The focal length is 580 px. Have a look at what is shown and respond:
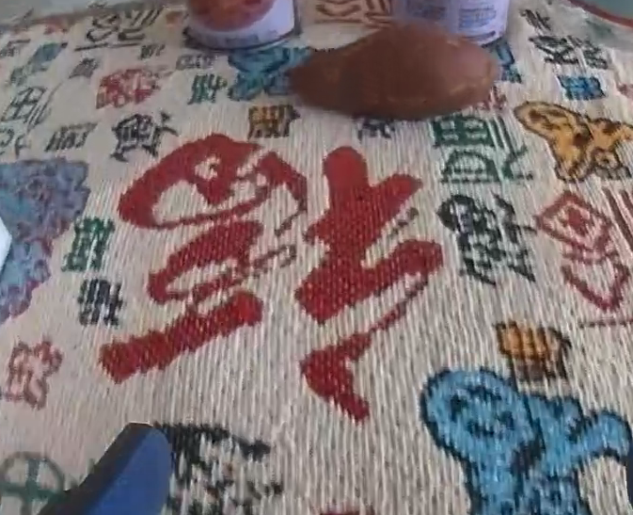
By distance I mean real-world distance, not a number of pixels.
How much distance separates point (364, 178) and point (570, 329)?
0.315 ft

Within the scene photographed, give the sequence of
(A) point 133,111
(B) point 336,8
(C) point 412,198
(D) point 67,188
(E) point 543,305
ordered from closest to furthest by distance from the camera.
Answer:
(E) point 543,305
(C) point 412,198
(D) point 67,188
(A) point 133,111
(B) point 336,8

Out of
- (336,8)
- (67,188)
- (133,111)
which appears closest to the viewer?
(67,188)

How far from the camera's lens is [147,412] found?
16.4 centimetres

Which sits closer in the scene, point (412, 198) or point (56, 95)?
point (412, 198)

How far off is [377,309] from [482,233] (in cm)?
4.9

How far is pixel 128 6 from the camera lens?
0.355 meters

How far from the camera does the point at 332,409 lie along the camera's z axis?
16.1 cm

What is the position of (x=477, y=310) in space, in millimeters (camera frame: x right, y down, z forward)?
(51, 17, 178)

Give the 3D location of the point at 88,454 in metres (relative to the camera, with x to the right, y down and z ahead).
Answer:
(-0.069, 0.057, 0.156)

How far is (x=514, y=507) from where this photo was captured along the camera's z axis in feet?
0.445

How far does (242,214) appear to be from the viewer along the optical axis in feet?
0.699

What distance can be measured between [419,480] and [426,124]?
6.04 inches

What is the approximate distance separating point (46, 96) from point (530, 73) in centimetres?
25.4

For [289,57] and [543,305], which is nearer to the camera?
[543,305]

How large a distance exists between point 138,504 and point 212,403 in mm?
68

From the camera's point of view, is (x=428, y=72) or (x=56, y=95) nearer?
(x=428, y=72)

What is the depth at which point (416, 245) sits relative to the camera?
0.197m

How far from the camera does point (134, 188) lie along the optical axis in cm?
22.7

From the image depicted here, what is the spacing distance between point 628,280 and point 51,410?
0.196 meters

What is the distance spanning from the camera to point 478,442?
149mm

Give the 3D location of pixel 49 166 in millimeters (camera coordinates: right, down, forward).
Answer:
(-124, -42, 246)

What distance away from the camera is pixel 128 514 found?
9.2 cm
